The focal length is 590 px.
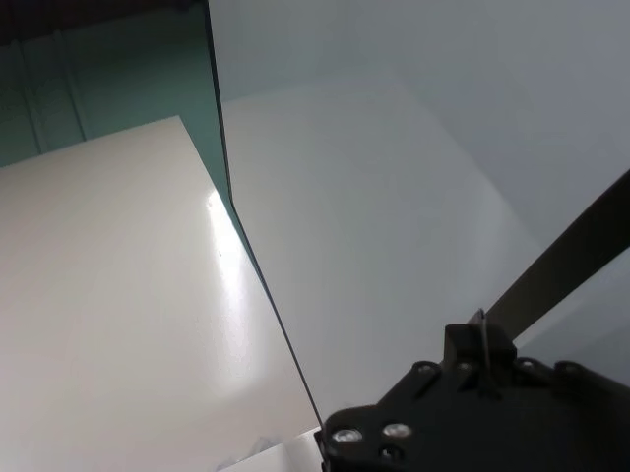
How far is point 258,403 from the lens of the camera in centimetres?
125.1

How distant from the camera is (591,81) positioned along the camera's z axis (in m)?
0.171

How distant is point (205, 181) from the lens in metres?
1.702

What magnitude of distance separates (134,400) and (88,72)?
4.200 ft

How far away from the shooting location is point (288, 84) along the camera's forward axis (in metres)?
0.438

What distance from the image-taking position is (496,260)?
246 mm

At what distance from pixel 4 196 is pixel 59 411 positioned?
714mm

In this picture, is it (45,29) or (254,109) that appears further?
(45,29)

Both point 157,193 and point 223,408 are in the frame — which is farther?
point 157,193

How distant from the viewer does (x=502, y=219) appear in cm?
22.9

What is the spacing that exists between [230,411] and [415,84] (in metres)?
1.095

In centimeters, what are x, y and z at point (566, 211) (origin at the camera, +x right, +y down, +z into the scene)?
(7.8, -1.0, 19.4)

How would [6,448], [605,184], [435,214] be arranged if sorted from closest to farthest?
1. [605,184]
2. [435,214]
3. [6,448]

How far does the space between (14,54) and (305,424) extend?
1704 mm

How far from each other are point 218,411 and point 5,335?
552 millimetres

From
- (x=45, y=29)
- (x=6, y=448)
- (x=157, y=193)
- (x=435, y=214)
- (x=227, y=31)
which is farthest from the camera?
(x=45, y=29)

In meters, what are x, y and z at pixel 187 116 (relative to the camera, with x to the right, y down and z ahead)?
(-0.451, -0.423, 1.981)

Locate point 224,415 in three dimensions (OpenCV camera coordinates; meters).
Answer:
(-0.204, 0.354, 1.236)

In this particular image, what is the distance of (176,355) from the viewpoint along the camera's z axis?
1339mm

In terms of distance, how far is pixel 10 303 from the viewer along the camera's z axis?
4.739 feet

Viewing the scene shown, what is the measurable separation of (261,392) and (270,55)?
93.4cm

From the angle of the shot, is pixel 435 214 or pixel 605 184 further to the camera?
pixel 435 214

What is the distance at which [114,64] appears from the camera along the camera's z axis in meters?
2.082
